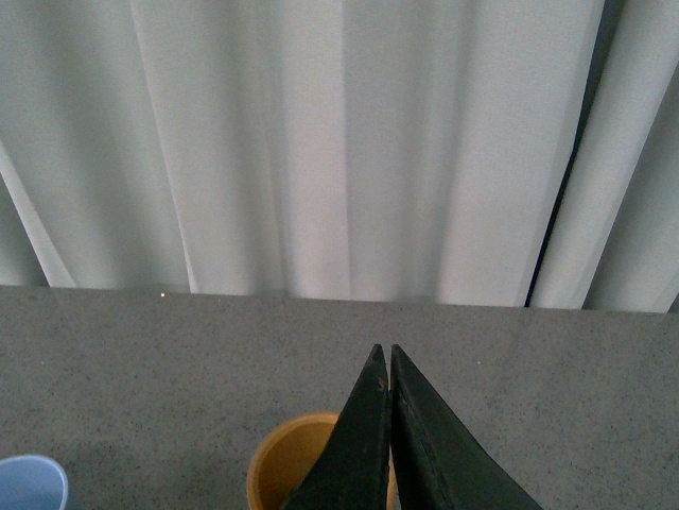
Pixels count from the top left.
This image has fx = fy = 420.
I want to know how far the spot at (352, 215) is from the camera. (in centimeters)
Roughly 50.0 cm from the viewpoint.

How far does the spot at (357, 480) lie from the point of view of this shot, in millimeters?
Maybe 61 mm.

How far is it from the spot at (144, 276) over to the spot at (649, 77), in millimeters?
approx 637 mm

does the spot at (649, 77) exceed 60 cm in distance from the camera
No.

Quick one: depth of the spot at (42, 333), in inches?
The spot at (42, 333) sits about 20.5 in away.

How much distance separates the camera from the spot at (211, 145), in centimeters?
Roughly 45.7 cm from the viewpoint.

